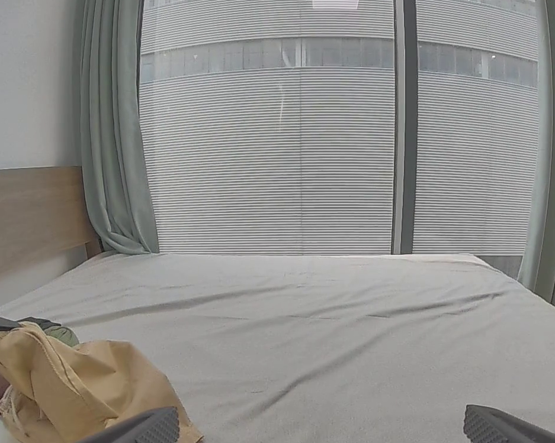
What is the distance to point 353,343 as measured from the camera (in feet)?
2.137

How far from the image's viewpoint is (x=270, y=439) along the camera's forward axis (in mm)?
396

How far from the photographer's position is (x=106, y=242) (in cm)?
151.1

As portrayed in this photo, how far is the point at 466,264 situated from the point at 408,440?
3.590ft

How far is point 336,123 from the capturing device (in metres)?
1.528

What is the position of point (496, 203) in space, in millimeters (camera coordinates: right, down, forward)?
(1117, -121, 1339)

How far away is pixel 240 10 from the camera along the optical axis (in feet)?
4.932

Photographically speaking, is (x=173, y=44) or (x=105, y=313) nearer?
(x=105, y=313)

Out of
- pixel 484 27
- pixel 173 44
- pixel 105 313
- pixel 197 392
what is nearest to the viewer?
pixel 197 392

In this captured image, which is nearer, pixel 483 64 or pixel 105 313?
pixel 105 313

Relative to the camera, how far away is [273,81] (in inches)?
60.50

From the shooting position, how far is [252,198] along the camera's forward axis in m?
1.622

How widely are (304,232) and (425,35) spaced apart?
3.893 ft

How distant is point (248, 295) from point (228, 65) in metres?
1.215

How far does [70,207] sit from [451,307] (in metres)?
1.689

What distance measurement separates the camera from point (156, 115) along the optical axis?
1626mm

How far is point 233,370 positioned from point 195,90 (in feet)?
4.797

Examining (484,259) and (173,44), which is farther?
(173,44)

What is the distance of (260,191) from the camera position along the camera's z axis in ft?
5.292

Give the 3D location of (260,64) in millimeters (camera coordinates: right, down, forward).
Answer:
(-104, -819, 1532)

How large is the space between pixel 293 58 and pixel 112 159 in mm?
1042

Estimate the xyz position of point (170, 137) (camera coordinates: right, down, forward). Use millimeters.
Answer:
(-580, -457, 1631)

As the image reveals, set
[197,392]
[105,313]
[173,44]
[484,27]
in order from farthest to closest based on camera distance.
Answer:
[173,44] > [484,27] > [105,313] > [197,392]
